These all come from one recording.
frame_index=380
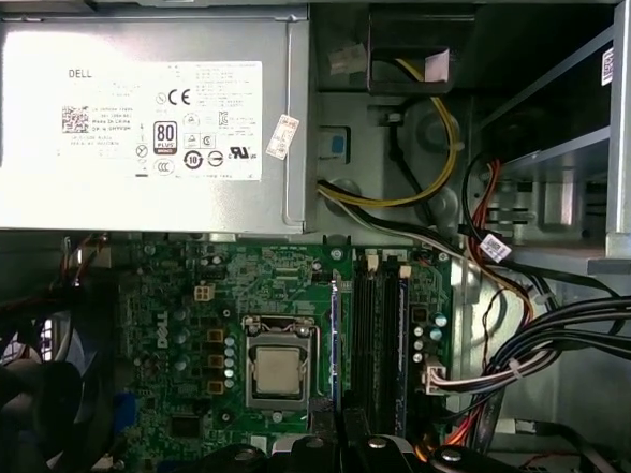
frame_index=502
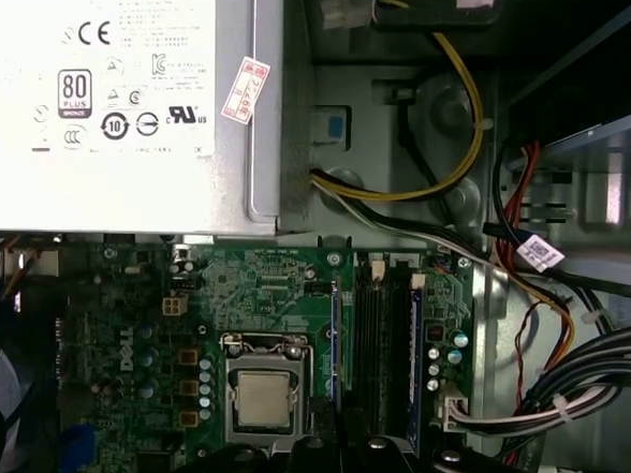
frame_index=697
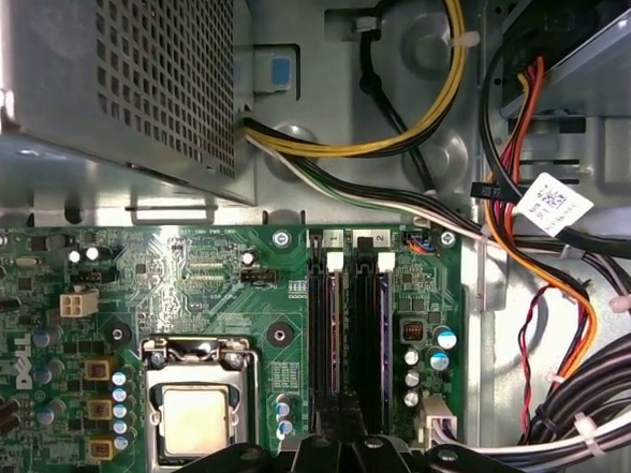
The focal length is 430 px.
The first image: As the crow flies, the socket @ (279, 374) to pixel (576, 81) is 23.7 cm.
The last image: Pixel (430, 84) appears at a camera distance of 19.4 cm.
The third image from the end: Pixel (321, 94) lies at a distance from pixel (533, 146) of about 14.8 cm.
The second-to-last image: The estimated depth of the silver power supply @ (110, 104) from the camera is 10.4 cm.
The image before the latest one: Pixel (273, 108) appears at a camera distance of 10.2 cm.
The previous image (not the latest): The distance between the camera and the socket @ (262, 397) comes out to 24.0 cm.
